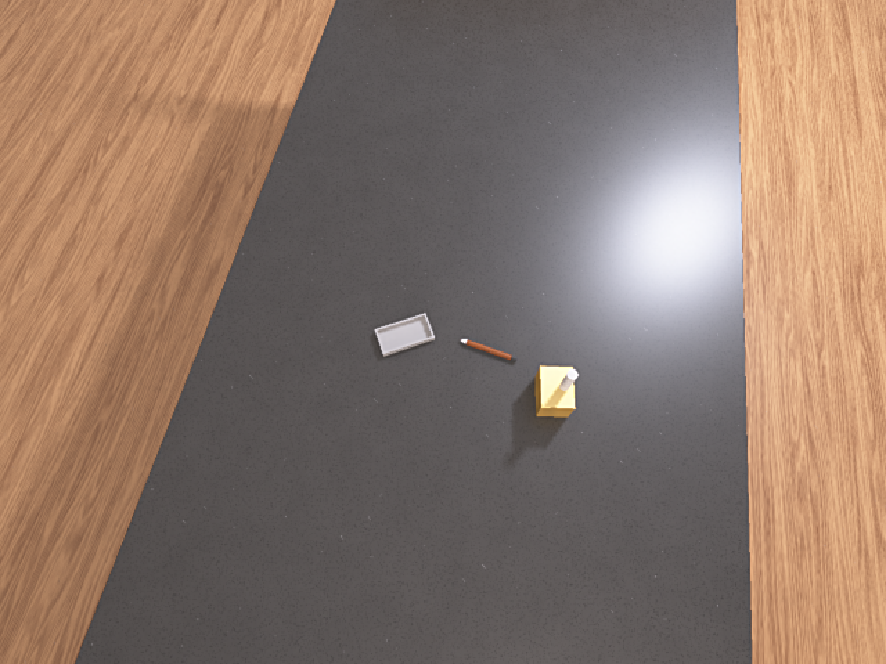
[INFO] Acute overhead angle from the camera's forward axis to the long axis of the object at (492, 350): 69°
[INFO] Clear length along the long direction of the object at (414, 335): 8.5 cm
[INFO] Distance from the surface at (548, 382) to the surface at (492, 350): 11.7 cm
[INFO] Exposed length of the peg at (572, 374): 5.8 cm
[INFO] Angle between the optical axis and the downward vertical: 23°
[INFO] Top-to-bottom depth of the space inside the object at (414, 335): 0.8 cm
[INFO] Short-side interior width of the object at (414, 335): 4.1 cm
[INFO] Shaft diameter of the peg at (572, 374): 1.6 cm
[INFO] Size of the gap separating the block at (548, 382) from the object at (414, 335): 18.0 cm
